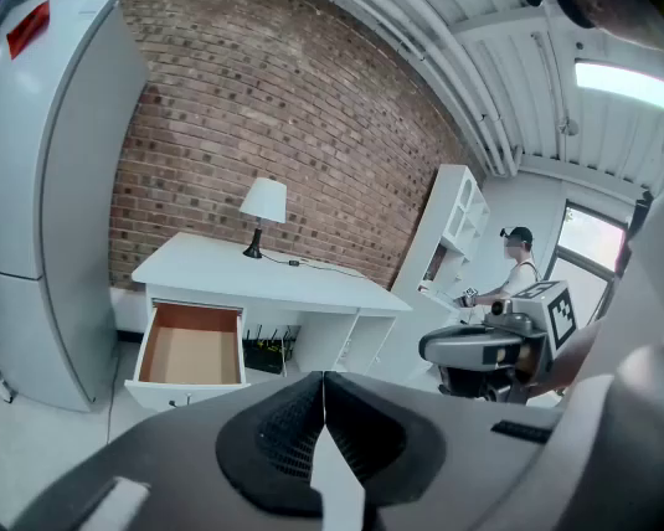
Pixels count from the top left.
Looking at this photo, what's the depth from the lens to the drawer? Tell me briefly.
Somewhere near 0.508 m.

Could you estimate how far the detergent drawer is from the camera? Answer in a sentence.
No detergent drawer in view, so I can't say.

